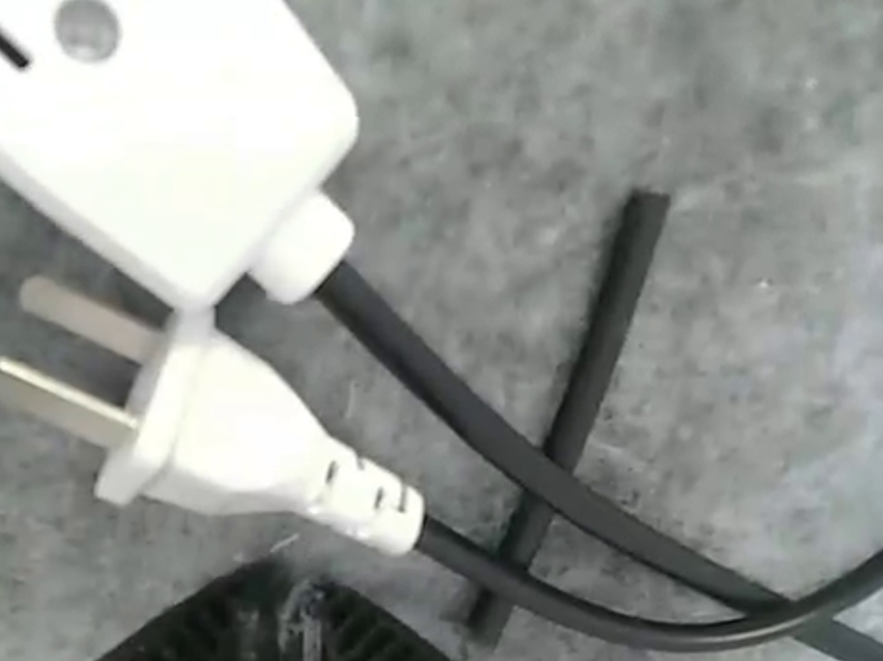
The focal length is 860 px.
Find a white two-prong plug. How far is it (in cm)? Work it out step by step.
Location: (215, 435)
Edges: (190, 507), (224, 336)
Span in pixels = sqrt((224 - 190)^2 + (507 - 336)^2) = 174 px
True span: about 1.9 cm
Distance from the camera = focal length * true span / span in pixels = 860 * 1.9 / 174 = 9.4 cm
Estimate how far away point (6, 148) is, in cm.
7.4
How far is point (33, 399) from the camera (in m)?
0.09
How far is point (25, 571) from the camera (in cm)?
11.2
